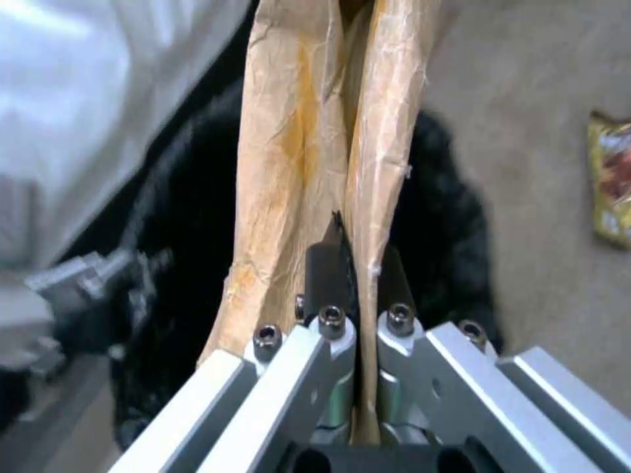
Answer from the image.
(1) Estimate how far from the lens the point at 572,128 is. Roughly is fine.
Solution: The depth of the point at 572,128 is 57 cm.
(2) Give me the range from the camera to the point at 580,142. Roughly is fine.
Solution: From the lens, the point at 580,142 is about 55 cm away.
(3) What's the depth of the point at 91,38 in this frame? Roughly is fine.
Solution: Looking through the camera, the point at 91,38 is about 41 cm away.
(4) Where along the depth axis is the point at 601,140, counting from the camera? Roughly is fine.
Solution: Along the camera's viewing axis, the point at 601,140 is 52 cm out.
